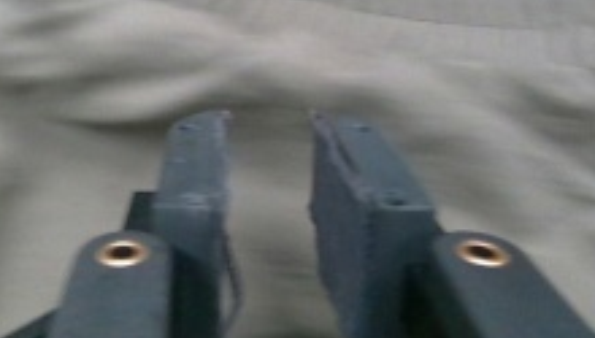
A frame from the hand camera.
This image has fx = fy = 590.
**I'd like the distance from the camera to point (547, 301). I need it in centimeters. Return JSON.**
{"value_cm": 6.8}

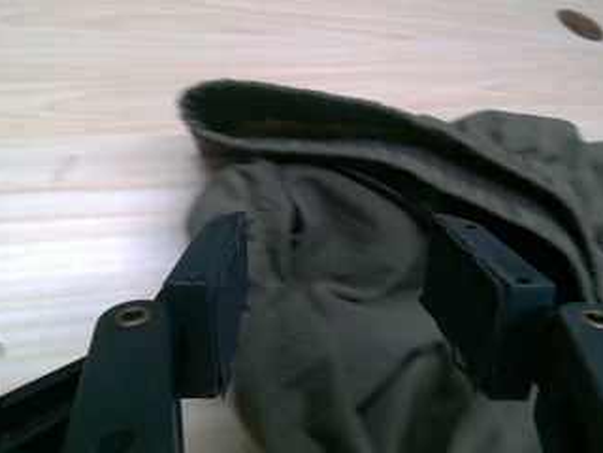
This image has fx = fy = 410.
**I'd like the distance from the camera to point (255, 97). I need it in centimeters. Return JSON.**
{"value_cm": 18.8}

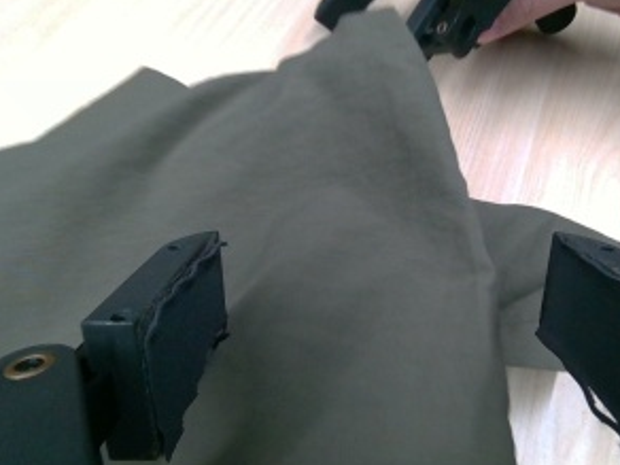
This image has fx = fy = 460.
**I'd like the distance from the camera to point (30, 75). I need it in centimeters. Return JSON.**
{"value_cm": 30.1}

